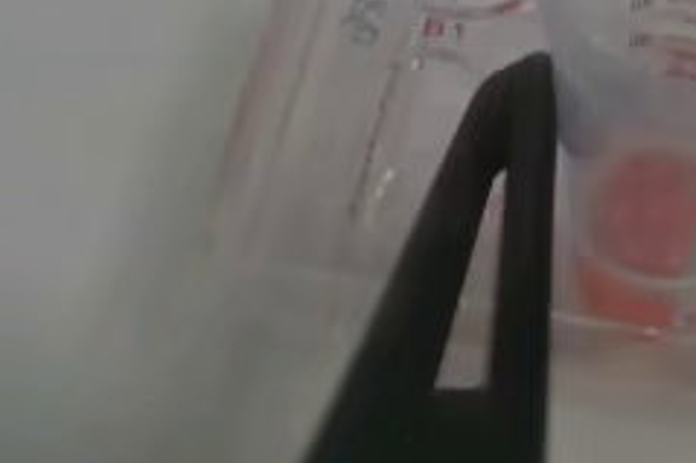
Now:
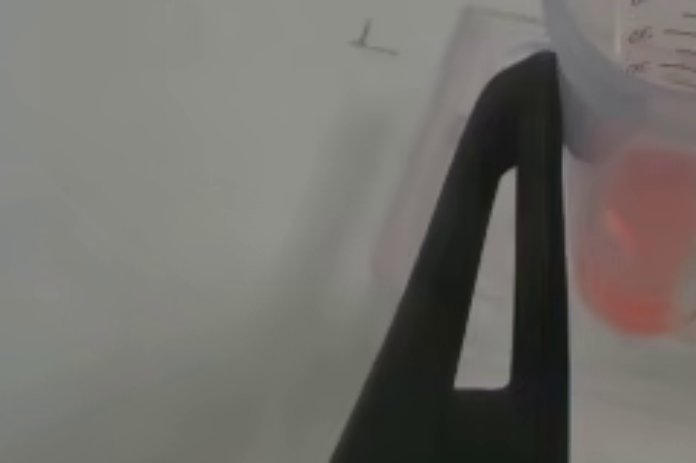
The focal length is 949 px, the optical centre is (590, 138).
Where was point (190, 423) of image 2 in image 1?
out of view
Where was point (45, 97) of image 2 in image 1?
out of view
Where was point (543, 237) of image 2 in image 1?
on the gripper
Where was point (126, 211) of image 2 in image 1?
out of view
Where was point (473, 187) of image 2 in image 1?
on the gripper
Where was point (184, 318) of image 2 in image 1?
out of view
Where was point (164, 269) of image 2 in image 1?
out of view
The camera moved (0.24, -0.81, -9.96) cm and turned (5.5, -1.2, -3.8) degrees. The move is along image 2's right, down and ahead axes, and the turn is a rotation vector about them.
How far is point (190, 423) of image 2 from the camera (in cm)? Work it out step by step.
Same point in image 1: out of view, so can't triangulate
Depth by eye ~ 27.2 cm
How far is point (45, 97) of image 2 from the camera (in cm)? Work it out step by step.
Same point in image 1: out of view, so can't triangulate
Depth by eye ~ 31.8 cm
